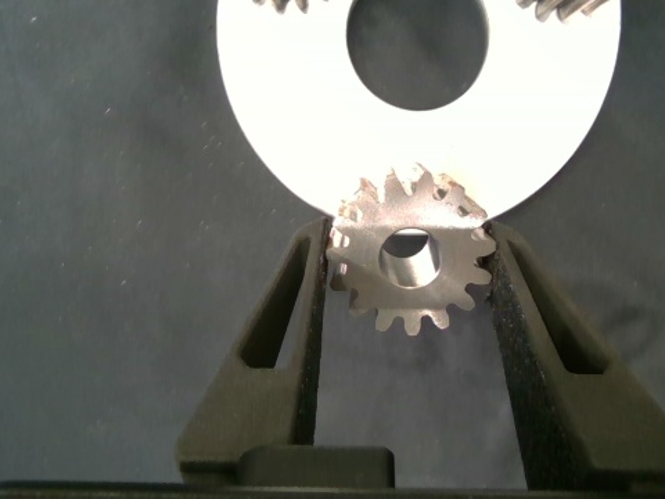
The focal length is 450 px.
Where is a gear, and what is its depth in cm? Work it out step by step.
Pixel: (409, 284)
Edge pixels: (372, 308), (455, 183)
Size in the image = √((455 − 372)² + (308 − 183)²) = 150 px
Actual size ≈ 3.7 cm
Depth = focal length × actual size / size in the image = 450 × 3.7 / 150 = 11.1 cm
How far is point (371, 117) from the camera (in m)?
0.16
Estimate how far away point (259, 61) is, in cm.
15.5
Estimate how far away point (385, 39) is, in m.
0.16
